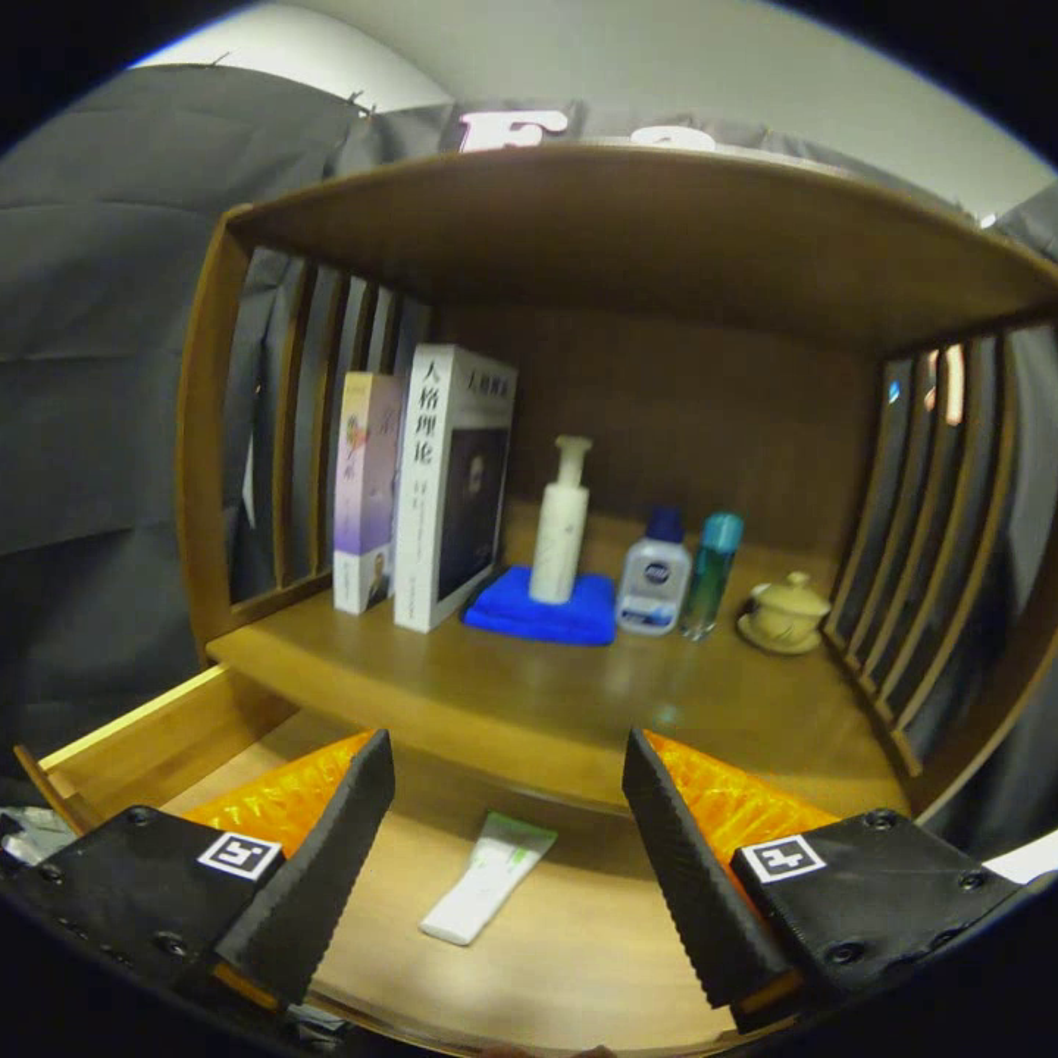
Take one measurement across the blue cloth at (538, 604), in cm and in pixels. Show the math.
Real span ≈ 12.5 cm
Edges: (477, 597), (613, 613)
Apparent span = √((613 - 477)² + (613 - 597)²) = 137 px
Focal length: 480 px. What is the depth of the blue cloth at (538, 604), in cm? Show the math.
Depth = focal length × real span / apparent span = 480 × 12.5 / 137 = 43.8 cm
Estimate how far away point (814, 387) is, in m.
0.432
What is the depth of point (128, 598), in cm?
64.4
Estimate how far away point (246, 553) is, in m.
0.824
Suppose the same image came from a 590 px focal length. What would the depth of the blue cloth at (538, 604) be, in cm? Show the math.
Depth = focal length × real span / apparent span = 590 × 12.5 / 137 = 53.8 cm
